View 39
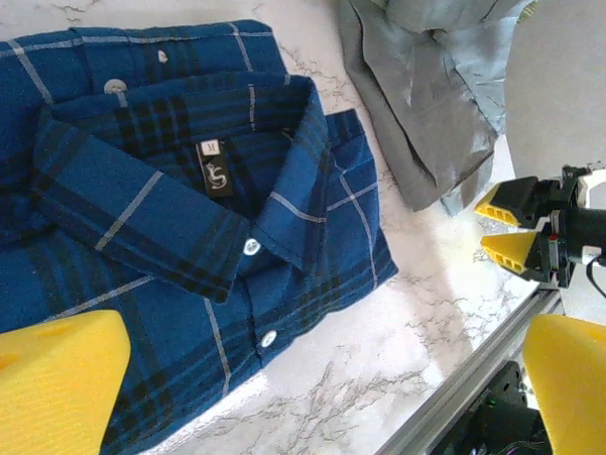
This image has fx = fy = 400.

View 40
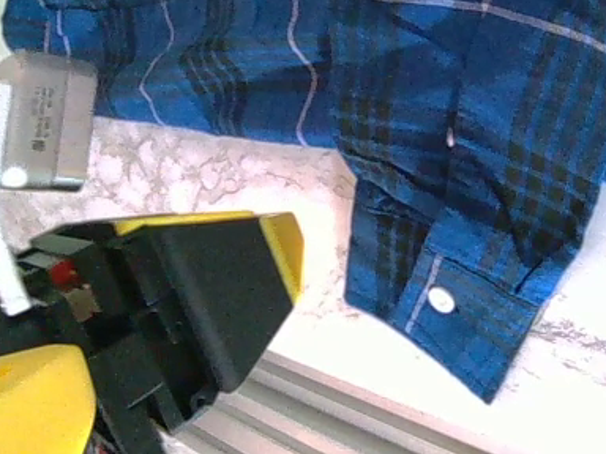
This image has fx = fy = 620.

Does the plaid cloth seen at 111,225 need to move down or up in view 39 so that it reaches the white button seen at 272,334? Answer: down
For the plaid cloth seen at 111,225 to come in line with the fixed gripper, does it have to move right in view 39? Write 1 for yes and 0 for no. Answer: 1
